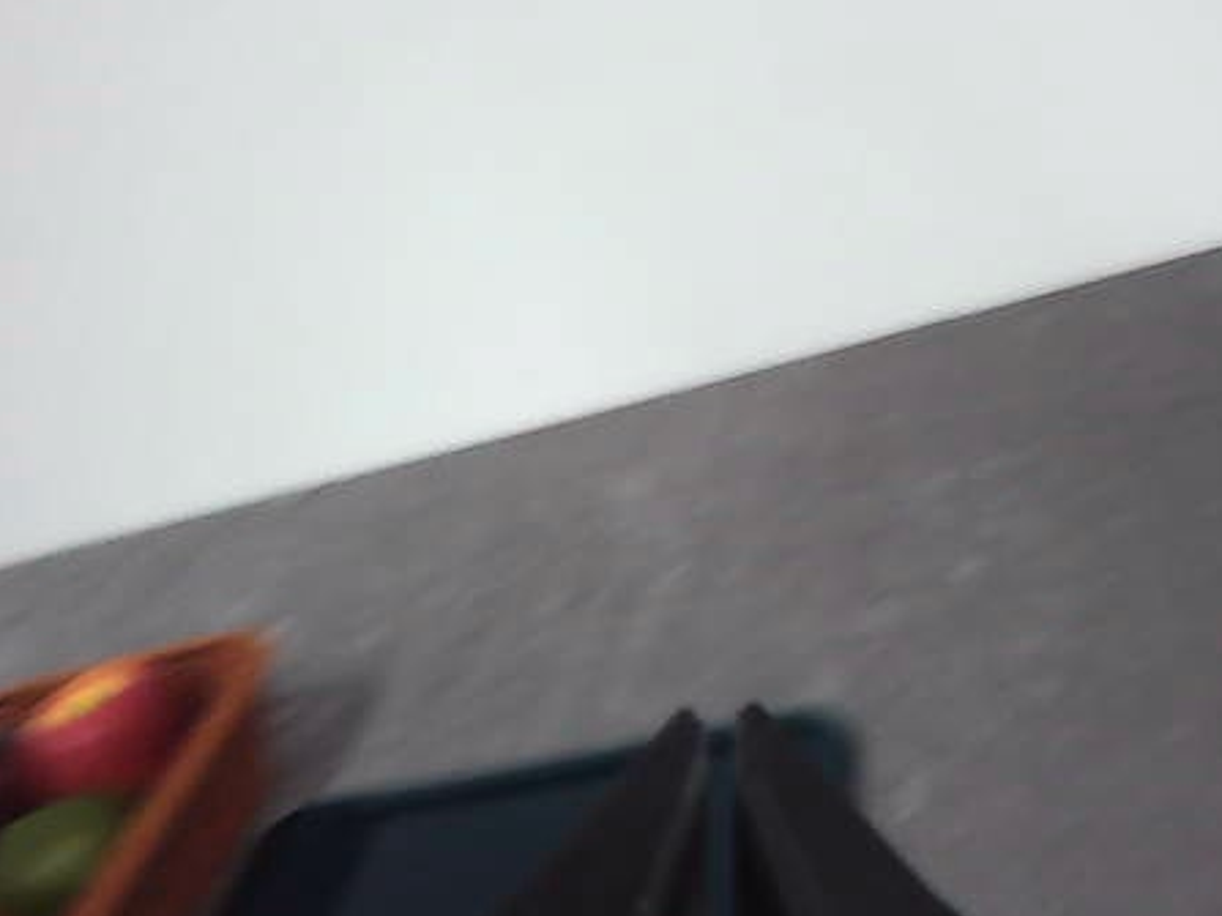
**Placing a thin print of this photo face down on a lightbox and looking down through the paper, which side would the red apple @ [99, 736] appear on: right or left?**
Right

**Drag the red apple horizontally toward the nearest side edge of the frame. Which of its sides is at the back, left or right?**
Right

